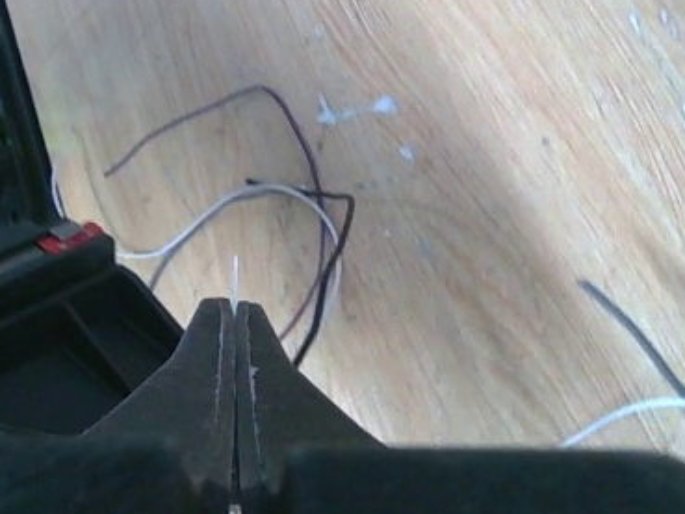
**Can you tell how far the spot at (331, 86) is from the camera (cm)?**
32.6 cm

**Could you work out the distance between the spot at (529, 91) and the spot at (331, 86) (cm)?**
9.0 cm

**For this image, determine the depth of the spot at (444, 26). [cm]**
29.8 cm

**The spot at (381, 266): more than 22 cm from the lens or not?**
yes

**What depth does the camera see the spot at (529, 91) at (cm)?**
27.6 cm

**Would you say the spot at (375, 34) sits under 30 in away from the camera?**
yes

